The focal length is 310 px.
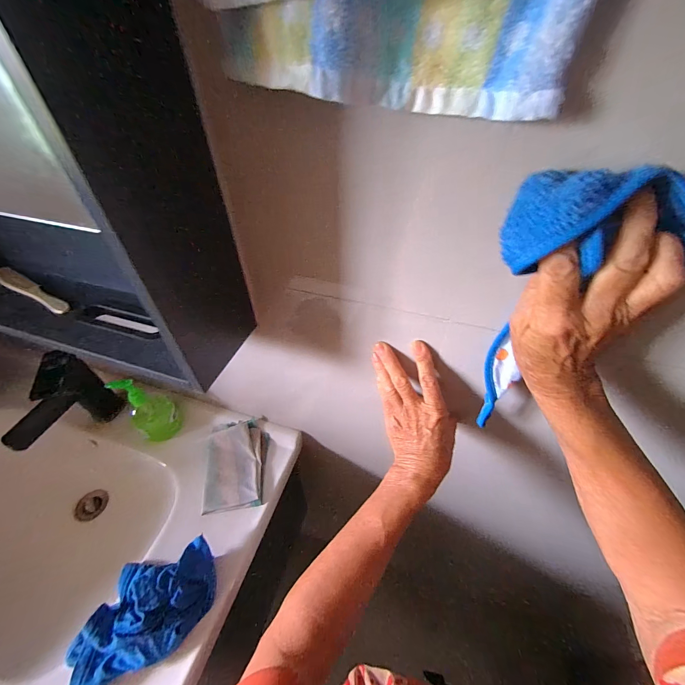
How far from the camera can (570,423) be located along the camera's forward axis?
0.25 metres

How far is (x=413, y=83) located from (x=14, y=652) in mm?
954

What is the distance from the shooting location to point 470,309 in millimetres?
298

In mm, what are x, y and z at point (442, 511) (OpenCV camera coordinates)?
(222, 376, 699)

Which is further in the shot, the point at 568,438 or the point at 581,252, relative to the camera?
the point at 568,438

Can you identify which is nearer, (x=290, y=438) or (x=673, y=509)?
(x=673, y=509)

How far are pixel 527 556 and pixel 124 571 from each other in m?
0.68

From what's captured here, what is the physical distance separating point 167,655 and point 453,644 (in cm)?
49.2

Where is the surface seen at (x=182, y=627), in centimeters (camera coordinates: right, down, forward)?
(-20.6, 36.6, 40.4)

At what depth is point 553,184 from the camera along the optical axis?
7.31 inches

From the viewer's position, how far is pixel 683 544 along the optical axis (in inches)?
9.13

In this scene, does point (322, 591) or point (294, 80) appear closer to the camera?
point (294, 80)

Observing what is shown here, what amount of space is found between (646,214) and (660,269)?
1.32 inches

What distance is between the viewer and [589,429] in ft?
0.81

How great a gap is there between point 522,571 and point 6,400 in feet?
3.92

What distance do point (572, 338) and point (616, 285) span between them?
4.1 cm

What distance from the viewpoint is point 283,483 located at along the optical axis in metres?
0.56

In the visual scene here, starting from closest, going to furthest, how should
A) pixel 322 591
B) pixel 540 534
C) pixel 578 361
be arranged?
pixel 578 361, pixel 322 591, pixel 540 534

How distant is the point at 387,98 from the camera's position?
195 mm

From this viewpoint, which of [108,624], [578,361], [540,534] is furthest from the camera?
[540,534]

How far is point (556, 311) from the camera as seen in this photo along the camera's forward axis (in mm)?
210

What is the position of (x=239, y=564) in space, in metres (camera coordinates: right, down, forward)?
(-0.152, 0.328, 0.465)

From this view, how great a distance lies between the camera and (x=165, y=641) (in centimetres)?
39.1
